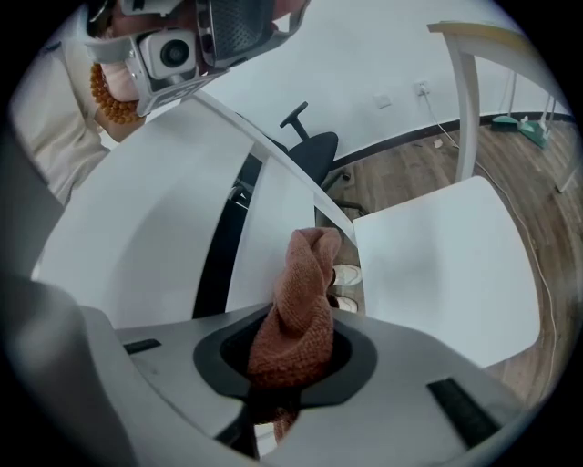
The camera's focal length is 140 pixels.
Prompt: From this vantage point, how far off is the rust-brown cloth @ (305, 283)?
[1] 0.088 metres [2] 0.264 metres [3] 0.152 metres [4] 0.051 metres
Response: [1] 0.088 metres

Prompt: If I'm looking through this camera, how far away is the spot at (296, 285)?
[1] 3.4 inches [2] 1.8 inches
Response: [1] 3.4 inches

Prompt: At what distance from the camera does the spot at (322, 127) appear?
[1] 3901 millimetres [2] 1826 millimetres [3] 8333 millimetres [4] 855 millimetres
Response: [4] 855 millimetres

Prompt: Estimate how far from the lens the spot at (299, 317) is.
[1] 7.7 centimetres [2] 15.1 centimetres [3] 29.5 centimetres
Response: [1] 7.7 centimetres

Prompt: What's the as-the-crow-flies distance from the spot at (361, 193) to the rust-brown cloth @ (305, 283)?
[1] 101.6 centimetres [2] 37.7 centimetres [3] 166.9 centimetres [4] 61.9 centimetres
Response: [1] 101.6 centimetres

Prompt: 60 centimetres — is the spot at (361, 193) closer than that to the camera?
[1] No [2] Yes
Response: [1] No

